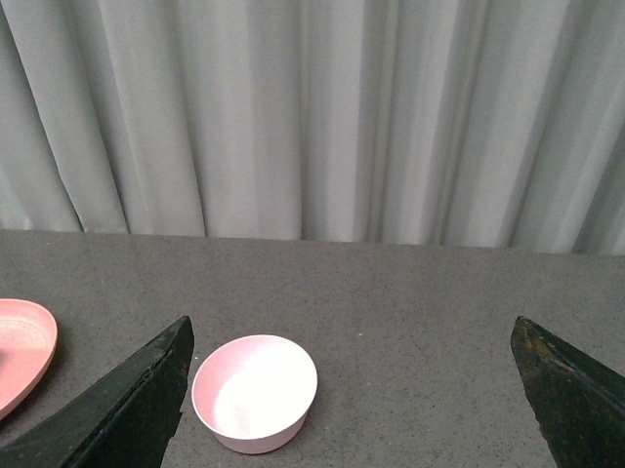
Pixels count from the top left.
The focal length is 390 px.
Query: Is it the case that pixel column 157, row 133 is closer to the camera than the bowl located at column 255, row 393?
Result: no
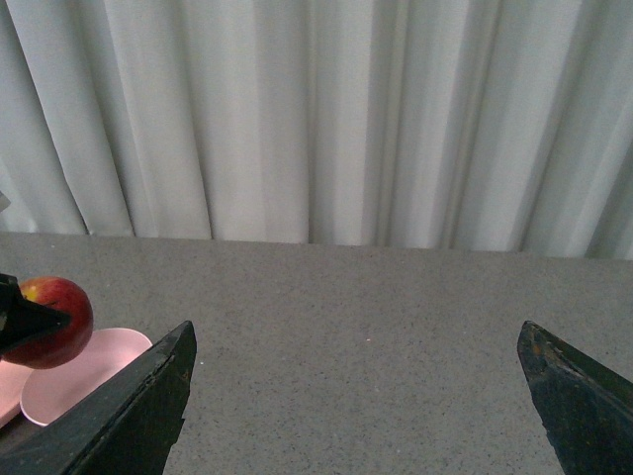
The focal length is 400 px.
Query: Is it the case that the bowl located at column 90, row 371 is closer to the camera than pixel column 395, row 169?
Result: yes
